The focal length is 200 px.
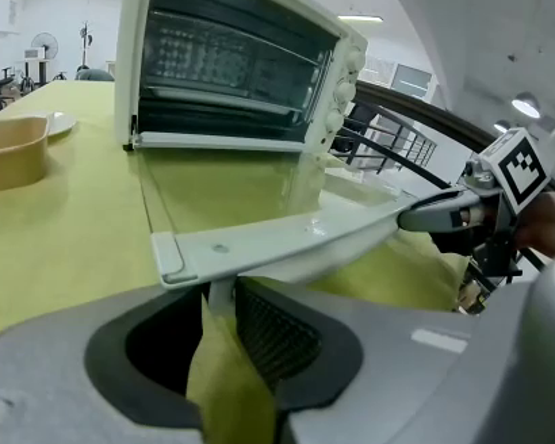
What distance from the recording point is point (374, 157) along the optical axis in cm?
279.8

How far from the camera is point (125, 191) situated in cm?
17.0

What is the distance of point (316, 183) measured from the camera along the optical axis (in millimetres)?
331

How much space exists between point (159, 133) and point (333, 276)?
0.266m

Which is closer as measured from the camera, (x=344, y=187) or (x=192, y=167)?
(x=192, y=167)

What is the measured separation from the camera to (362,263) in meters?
0.232

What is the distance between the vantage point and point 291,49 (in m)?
0.282

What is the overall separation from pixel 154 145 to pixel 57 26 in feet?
20.194

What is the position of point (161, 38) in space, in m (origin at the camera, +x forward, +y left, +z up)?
(0.163, 0.134, 0.231)

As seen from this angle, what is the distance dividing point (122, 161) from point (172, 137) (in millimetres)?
76

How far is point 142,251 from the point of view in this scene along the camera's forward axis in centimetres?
13.7

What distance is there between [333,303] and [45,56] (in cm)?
614.2

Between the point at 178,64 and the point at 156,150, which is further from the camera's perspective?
the point at 156,150

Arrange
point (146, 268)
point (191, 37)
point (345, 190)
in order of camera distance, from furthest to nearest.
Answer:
point (345, 190), point (191, 37), point (146, 268)

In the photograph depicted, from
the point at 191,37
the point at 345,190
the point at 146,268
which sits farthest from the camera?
the point at 345,190

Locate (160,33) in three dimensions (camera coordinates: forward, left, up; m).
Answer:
(0.157, 0.134, 0.236)

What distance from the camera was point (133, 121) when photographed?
0.185 metres

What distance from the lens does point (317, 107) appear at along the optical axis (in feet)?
1.198

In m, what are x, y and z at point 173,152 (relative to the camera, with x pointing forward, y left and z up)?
(0.266, 0.153, 0.103)

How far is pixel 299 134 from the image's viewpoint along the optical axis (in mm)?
407

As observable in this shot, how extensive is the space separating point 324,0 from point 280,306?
5.980 metres

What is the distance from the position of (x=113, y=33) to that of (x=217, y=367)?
6284mm

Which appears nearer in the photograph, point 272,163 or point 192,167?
point 192,167
